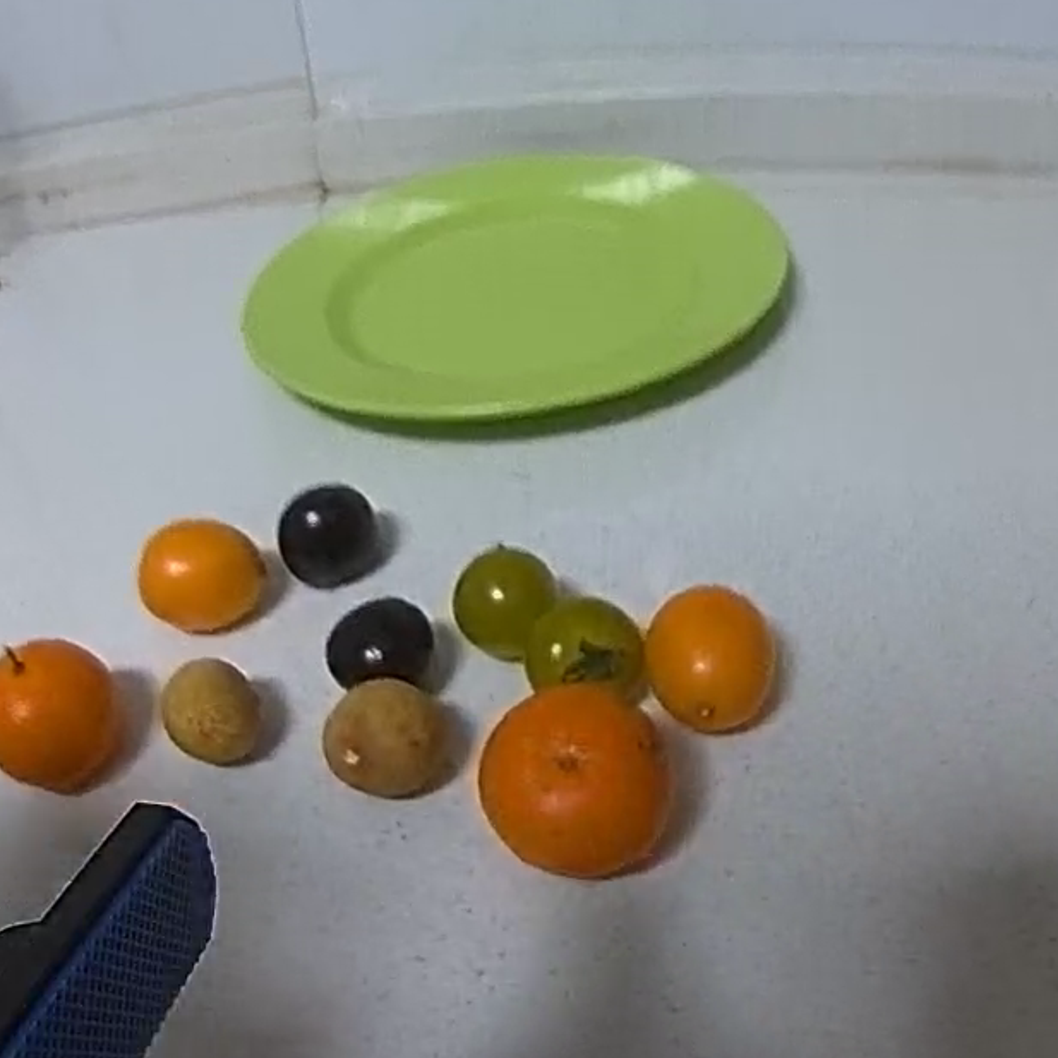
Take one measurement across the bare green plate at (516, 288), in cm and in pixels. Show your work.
Actual span ≈ 21.7 cm
Edge pixels: (242, 319), (792, 260)
Span in pixels = sqrt((792 - 242)^2 + (319 - 260)^2) = 553 px
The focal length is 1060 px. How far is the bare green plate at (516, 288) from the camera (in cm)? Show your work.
Depth = focal length * actual span / span in pixels = 1060 * 21.7 / 553 = 41.6 cm
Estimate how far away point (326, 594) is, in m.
0.29
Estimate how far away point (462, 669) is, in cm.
26.9
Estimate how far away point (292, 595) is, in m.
0.29
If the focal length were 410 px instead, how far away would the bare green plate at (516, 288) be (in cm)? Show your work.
Depth = focal length * actual span / span in pixels = 410 * 21.7 / 553 = 16.1 cm
